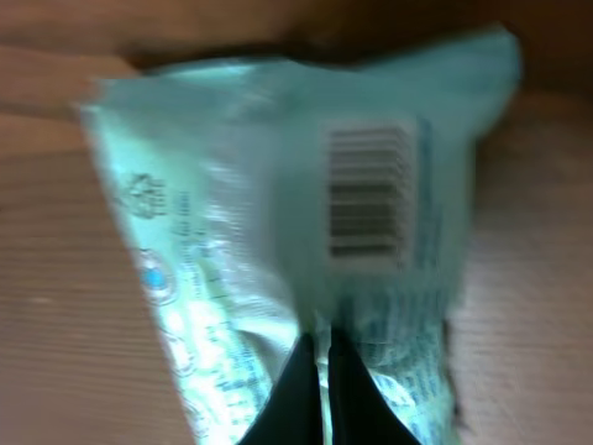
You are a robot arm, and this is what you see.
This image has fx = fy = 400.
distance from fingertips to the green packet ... 4.7 centimeters
